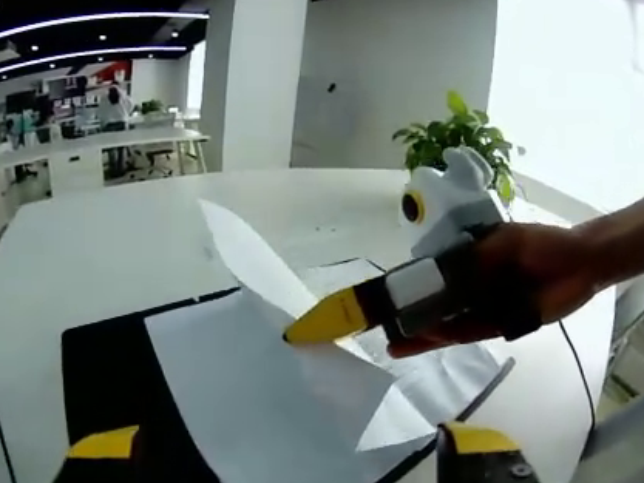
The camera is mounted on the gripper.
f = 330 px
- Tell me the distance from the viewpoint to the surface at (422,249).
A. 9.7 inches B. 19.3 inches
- A. 9.7 inches
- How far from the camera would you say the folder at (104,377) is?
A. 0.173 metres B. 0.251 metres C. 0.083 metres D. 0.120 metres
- B. 0.251 metres
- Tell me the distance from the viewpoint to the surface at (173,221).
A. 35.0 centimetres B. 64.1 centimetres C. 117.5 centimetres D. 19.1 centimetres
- B. 64.1 centimetres
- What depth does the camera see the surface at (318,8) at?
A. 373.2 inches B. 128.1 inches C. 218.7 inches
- B. 128.1 inches
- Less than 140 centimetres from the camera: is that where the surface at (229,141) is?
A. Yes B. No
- B. No
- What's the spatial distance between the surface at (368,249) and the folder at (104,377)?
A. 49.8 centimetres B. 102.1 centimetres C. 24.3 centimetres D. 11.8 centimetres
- A. 49.8 centimetres
